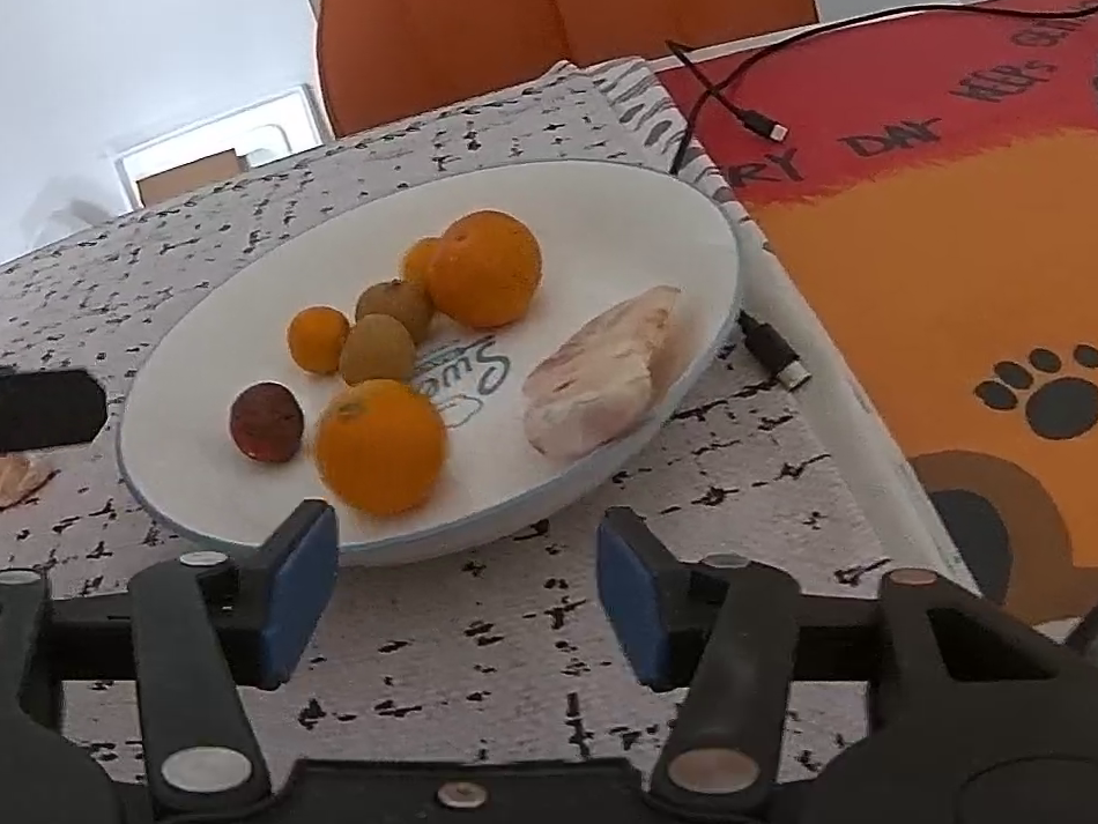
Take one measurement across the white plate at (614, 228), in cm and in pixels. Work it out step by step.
Actual size: about 19.0 cm
Edge pixels: (135, 495), (739, 243)
Size in pixels = sqrt((739 - 135)^2 + (495 - 243)^2) = 654 px
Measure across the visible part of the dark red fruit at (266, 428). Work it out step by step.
Actual size: about 2.6 cm
Edge pixels: (266, 383), (266, 464)
Size in pixels = 464 - 383 = 81 px
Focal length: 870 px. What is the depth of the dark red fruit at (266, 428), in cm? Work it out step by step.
Depth = focal length * actual size / size in pixels = 870 * 2.6 / 81 = 27.9 cm
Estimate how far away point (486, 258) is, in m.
0.294
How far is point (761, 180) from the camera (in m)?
0.372
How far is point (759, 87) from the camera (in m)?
0.471
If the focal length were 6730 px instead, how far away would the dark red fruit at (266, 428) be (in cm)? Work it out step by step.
Depth = focal length * actual size / size in pixels = 6730 * 2.6 / 81 = 216.0 cm
